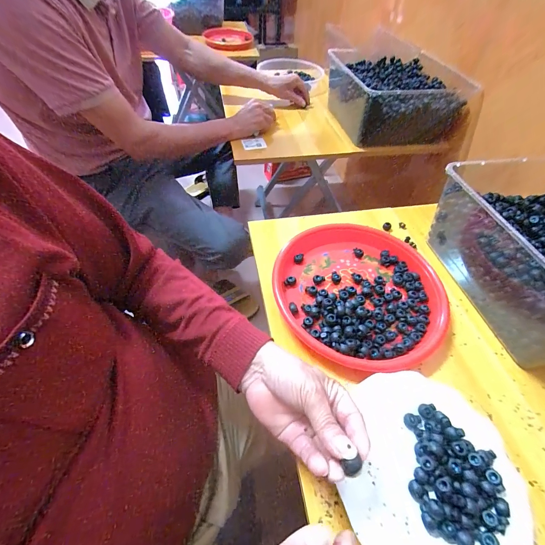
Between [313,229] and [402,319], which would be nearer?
[402,319]

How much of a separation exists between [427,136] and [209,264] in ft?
2.289

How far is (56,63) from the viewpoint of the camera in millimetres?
465

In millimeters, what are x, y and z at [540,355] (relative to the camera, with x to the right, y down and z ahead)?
(334, 102, 366)

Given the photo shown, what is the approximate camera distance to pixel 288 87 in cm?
88.4

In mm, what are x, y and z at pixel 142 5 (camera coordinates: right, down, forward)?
(-321, -660, 667)

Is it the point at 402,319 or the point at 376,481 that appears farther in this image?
the point at 402,319

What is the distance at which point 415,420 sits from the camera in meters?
0.345

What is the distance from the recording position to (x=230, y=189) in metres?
1.212

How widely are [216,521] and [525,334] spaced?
0.440 metres

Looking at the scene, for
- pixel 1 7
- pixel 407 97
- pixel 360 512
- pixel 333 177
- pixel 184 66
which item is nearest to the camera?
pixel 360 512

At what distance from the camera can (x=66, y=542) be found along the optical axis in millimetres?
302

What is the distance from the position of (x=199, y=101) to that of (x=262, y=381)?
204.6 cm

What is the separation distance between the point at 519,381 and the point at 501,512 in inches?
6.73

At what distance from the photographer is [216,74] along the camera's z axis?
826 mm

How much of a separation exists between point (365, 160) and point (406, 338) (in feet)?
4.145

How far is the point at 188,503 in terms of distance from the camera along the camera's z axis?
0.346m

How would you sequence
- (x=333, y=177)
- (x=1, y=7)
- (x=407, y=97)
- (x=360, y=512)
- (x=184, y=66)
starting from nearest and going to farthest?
1. (x=360, y=512)
2. (x=1, y=7)
3. (x=407, y=97)
4. (x=184, y=66)
5. (x=333, y=177)

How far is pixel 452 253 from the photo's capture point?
0.478 meters

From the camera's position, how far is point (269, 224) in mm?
560

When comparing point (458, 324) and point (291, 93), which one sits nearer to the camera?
point (458, 324)

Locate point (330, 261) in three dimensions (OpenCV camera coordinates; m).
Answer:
(0.100, -0.021, 0.497)

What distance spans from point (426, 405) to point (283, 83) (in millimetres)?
926
